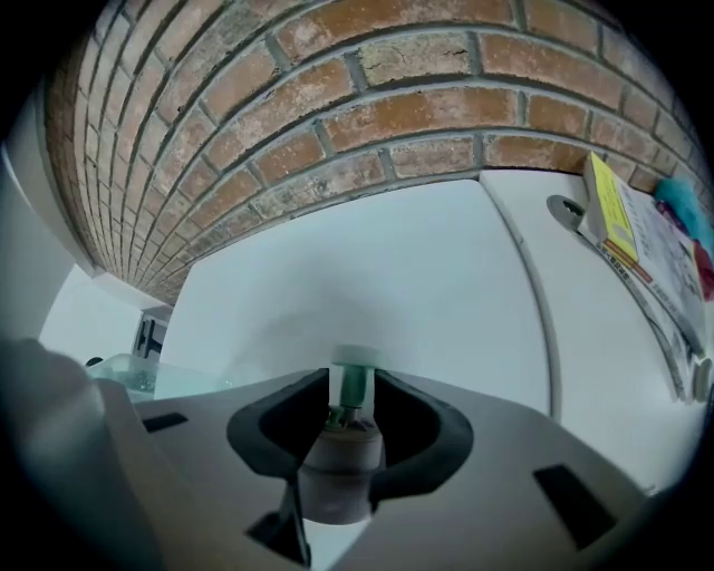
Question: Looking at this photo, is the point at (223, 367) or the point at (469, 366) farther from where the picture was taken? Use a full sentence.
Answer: Measured from the camera, the farther of the point at (223, 367) and the point at (469, 366) is the point at (223, 367).

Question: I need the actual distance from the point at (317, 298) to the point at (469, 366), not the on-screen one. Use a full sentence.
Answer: Measured in 3D, the distance from the point at (317, 298) to the point at (469, 366) is 16.0 cm.

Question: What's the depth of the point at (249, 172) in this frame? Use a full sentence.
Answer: Looking through the camera, the point at (249, 172) is about 19.8 cm away.

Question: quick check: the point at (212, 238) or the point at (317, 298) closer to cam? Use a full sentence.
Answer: Checking the point at (212, 238) against the point at (317, 298), the one with less depth is the point at (317, 298).

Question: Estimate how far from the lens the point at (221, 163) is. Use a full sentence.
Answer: From the viewpoint of this photo, the point at (221, 163) is 17.8 cm away.

